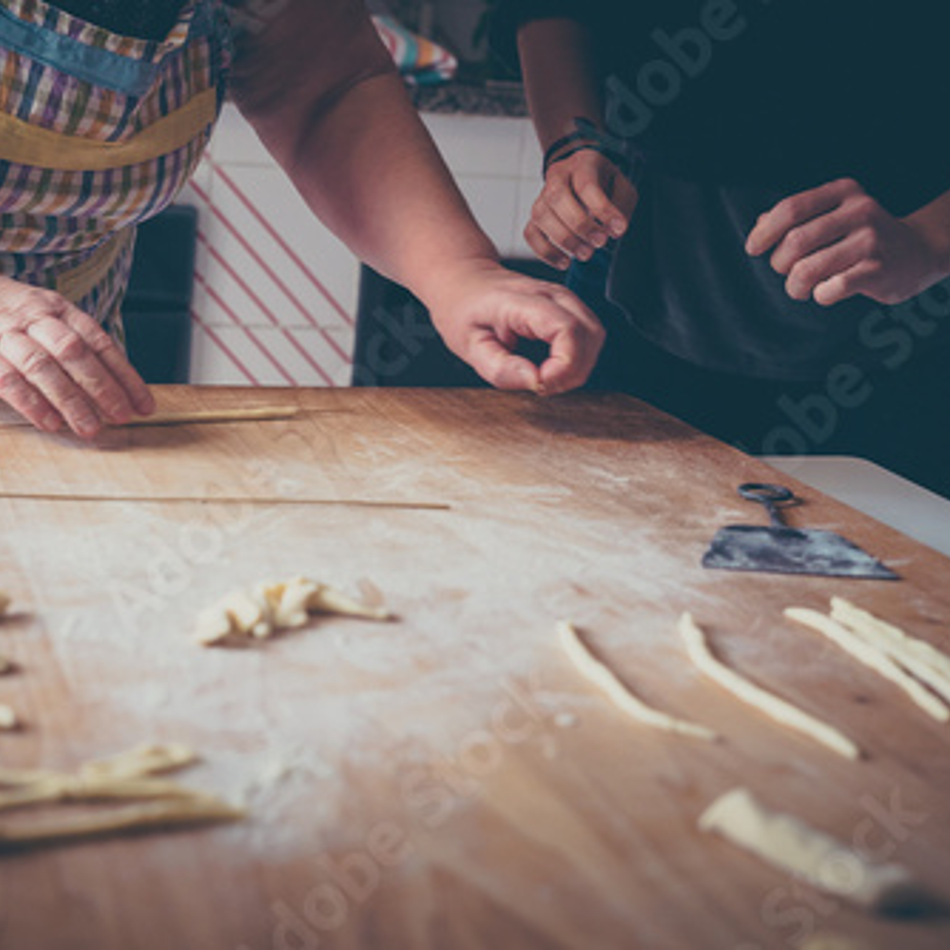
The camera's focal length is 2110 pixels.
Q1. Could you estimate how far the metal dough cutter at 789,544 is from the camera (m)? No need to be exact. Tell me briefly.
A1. Looks like 1.4 m.

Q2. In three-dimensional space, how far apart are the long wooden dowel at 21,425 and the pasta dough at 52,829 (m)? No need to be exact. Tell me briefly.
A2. About 0.6 m, straight-line.

